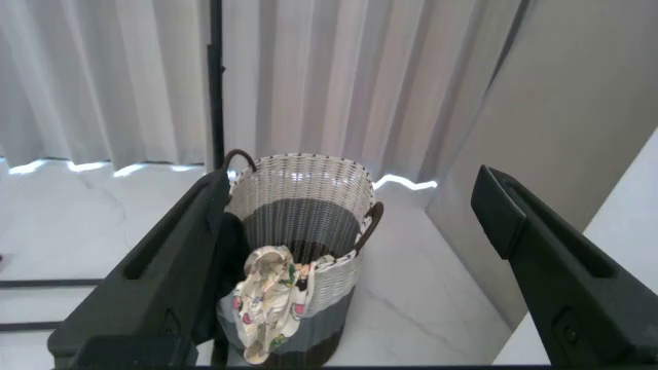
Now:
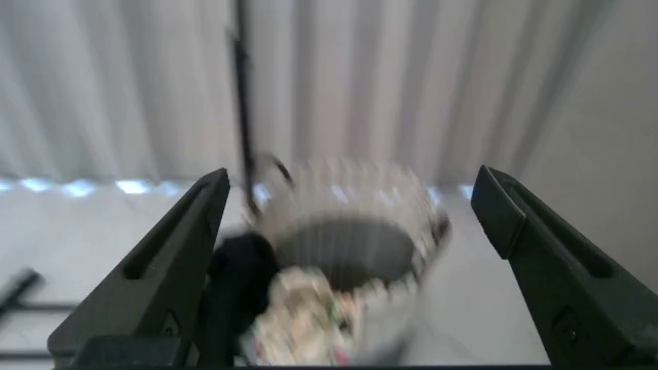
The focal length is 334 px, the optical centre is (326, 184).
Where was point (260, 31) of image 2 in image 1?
[220, 21]
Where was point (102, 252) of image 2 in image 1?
[66, 233]
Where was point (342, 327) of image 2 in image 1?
[301, 286]
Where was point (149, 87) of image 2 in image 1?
[106, 70]
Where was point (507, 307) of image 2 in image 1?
[435, 272]
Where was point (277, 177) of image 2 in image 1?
[243, 167]
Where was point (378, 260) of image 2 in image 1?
[327, 233]
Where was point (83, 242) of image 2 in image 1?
[44, 224]
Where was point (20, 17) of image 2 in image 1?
out of view
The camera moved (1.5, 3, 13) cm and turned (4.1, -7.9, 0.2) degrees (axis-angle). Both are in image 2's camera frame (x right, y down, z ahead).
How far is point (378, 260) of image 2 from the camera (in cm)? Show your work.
Same point in image 1: (327, 233)
Lens distortion: small
Corrected for the turn = (327, 233) rotated by (-4.1, 7.9, -0.2) degrees = (374, 258)
Disparity in x = 374 - 378 = -4 px, too small to triangulate
Depth ≈ 88.0 cm
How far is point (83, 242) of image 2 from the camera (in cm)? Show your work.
Same point in image 1: (44, 224)
Lens distortion: small
Corrected for the turn = (44, 224) rotated by (-4.1, 7.9, -0.2) degrees = (113, 244)
Disparity in x = 113 - 83 = 30 px
Pixels from centre = 113 - 326 = -213 px
Depth = (focal length · move right - pixels from centre · move ahead) / disparity = (334 · 1.5 - (-213) · 13) / 30 = (501 - (-2769)) / 30 = 3270 / 30 = 109.0 cm
